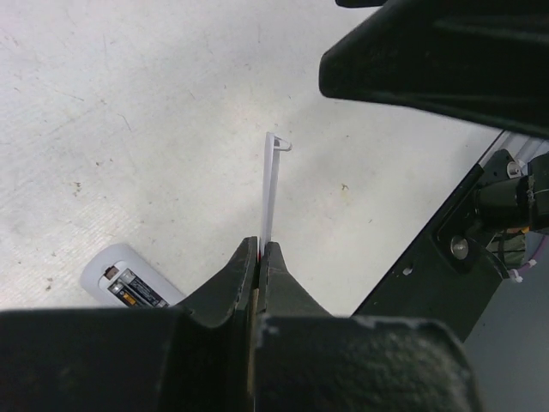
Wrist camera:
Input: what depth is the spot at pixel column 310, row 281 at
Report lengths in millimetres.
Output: Looks like 345 mm.
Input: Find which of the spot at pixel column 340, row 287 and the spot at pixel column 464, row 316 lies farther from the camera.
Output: The spot at pixel column 464, row 316 lies farther out.
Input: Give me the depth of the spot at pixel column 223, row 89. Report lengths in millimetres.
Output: That's 341 mm.
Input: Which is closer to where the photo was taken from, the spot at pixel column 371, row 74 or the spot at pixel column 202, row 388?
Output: I'd say the spot at pixel column 202, row 388.
